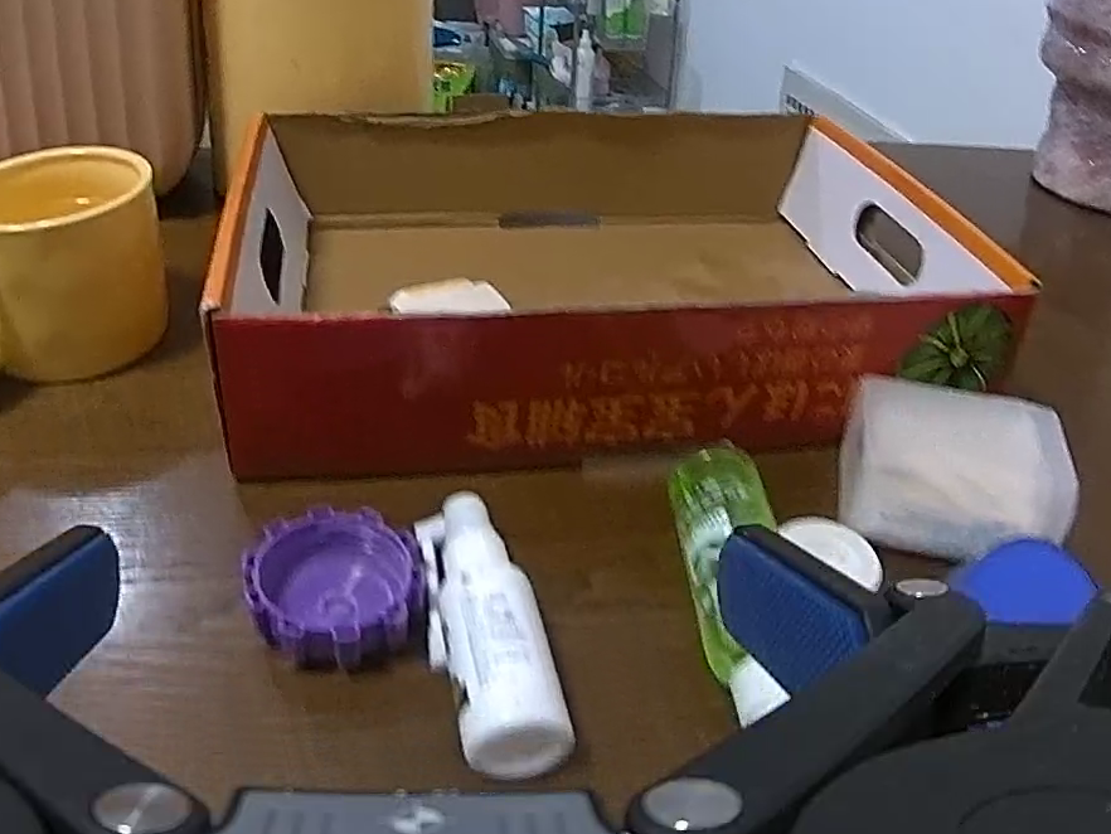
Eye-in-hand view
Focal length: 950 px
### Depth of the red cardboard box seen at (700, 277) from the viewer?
About 48.3 centimeters from the camera.

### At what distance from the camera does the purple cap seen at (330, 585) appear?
Roughly 28.3 centimeters from the viewpoint.

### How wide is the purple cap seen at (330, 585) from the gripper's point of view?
I'd say 5.3 centimeters.

